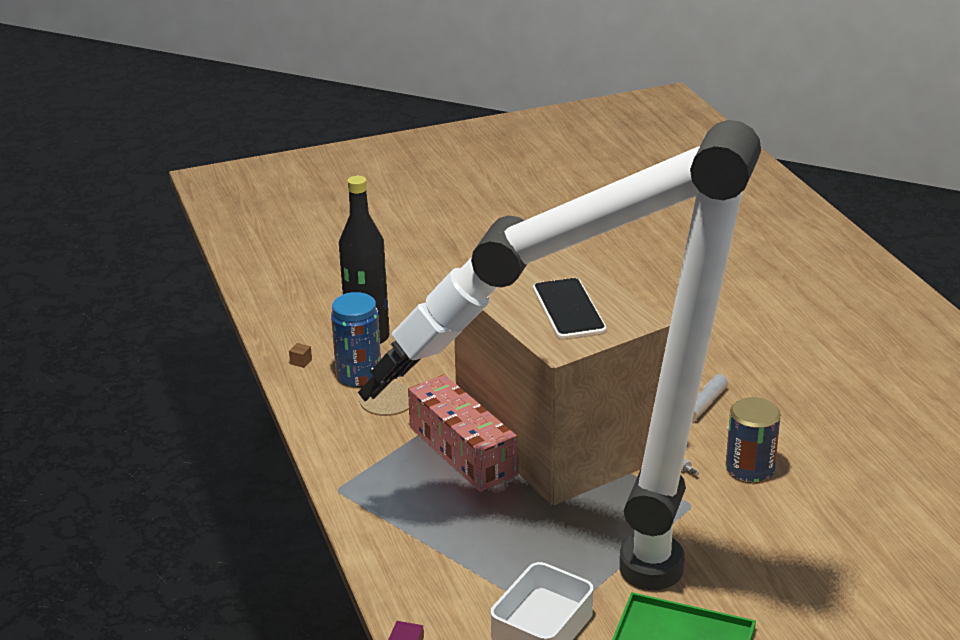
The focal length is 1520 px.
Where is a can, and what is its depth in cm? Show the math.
Location: (752, 439)
Edges: (748, 481), (756, 397)
Apparent span = sqrt((756 - 748)^2 + (481 - 397)^2) = 84 px
Physical span ≈ 12.5 cm
Depth = focal length * physical span / apparent span = 1520 * 12.5 / 84 = 226.2 cm
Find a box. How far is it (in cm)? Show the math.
Location: (463, 432)
Edges: (414, 386), (512, 476)
Apparent span = sqrt((512 - 414)^2 + (476 - 386)^2) = 133 px
Physical span ≈ 21.5 cm
Depth = focal length * physical span / apparent span = 1520 * 21.5 / 133 = 245.7 cm
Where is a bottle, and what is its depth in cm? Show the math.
Location: (364, 254)
Edges: (340, 262), (384, 258)
Apparent span = sqrt((384 - 340)^2 + (262 - 258)^2) = 44 px
Physical span ≈ 7.5 cm
Depth = focal length * physical span / apparent span = 1520 * 7.5 / 44 = 259.1 cm
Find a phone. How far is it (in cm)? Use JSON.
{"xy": [569, 308], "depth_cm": 222.2}
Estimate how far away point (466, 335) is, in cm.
231.4
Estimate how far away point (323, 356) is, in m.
2.584
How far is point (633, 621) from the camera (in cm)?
202.4
